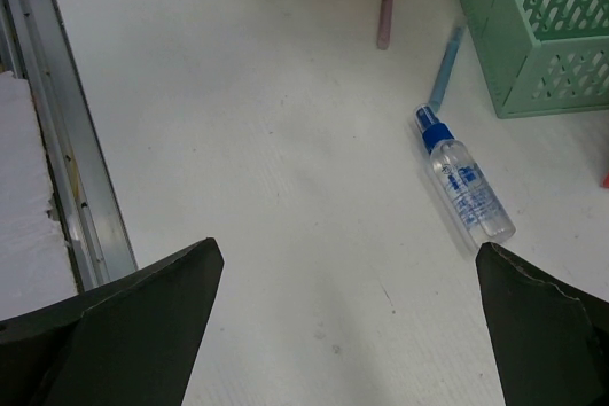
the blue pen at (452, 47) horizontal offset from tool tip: 3 in right
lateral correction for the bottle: right
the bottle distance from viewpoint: 14 in
